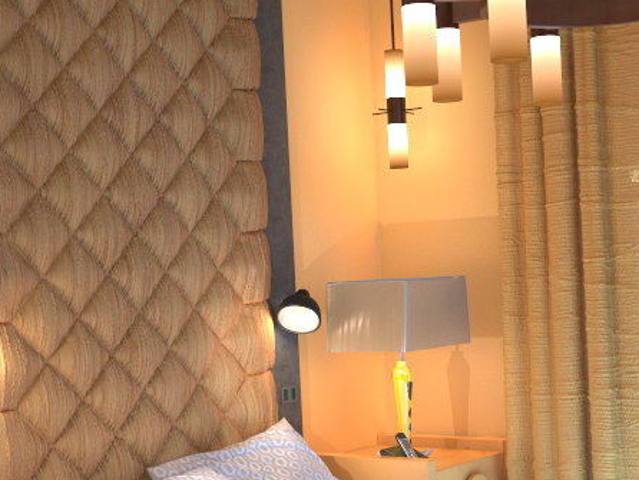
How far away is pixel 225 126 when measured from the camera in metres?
5.18

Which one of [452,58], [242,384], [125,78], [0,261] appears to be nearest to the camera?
[452,58]

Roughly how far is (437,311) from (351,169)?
949 mm

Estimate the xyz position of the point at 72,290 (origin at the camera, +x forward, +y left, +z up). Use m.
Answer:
(4.51, 0.86, -0.18)

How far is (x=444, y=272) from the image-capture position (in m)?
5.88

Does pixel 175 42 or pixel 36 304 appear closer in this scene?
pixel 36 304

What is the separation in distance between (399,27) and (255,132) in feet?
3.67

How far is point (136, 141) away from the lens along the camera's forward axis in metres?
4.80

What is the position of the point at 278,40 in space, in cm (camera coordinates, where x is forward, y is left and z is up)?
(552, 17, 85)

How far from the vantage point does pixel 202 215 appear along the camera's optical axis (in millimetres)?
5080

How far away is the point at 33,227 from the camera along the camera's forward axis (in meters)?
4.39

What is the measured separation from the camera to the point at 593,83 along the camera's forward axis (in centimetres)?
518

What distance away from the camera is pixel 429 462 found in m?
5.12

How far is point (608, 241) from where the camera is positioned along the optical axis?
5205 mm

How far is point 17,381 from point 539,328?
2194 mm

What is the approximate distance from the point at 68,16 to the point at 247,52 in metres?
0.92

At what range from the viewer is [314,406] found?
223 inches

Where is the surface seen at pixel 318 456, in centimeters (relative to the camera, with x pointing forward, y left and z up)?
(546, 0, -94)

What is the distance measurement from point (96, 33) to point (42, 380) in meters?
1.27

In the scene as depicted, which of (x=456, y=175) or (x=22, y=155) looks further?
(x=456, y=175)

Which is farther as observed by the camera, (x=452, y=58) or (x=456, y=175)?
(x=456, y=175)

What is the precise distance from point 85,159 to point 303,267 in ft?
4.45

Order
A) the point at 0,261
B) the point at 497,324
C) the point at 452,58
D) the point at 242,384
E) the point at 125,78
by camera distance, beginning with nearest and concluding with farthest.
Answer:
the point at 452,58 → the point at 0,261 → the point at 125,78 → the point at 242,384 → the point at 497,324
